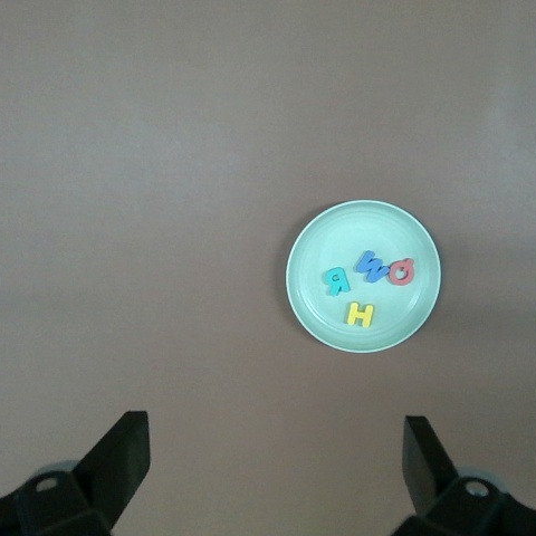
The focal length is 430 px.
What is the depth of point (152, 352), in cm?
60.2
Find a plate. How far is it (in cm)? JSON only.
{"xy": [342, 256], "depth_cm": 57.4}
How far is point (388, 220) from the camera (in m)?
0.563
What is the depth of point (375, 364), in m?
0.606
